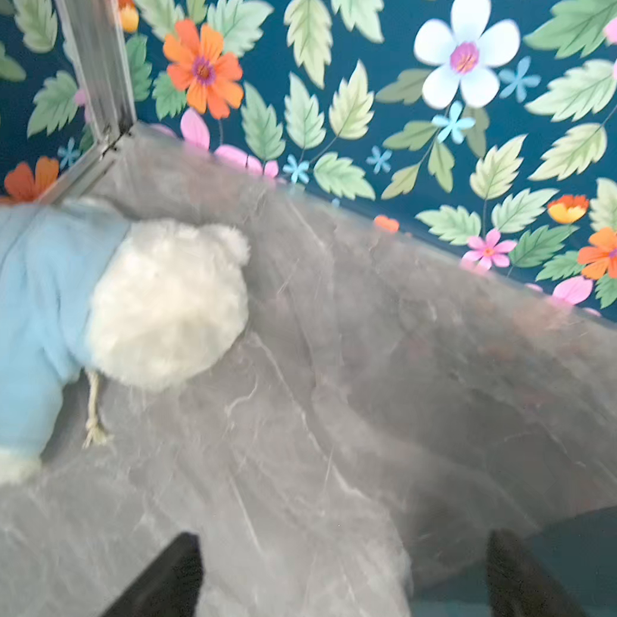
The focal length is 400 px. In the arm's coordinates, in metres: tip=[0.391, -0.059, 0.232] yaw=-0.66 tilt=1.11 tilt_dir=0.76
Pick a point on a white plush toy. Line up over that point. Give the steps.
White plush toy: pixel (19, 294)
Where the gripper would land: (259, 599)
Gap right in the picture ≈ -0.164 m
Gap up in the picture ≈ 0.133 m
Picture right, in the arm's axes = (cos(yaw), sin(yaw)) = (cos(-0.66), sin(-0.66)) = (0.790, -0.613)
Picture up, in the arm's axes = (-sin(yaw), cos(yaw)) = (0.613, 0.790)
Move = gap right * picture right + gap up * picture up = -0.164 * (0.790, -0.613) + 0.133 * (0.613, 0.790) = (-0.048, 0.206) m
Goal = tip + move = (0.391, -0.059) + (-0.048, 0.206) = (0.343, 0.147) m
Length of the move = sqrt((-0.048)^2 + 0.206^2) = 0.212 m
Lined up to begin with (within 0.02 m)? 0.212 >= 0.02, so no
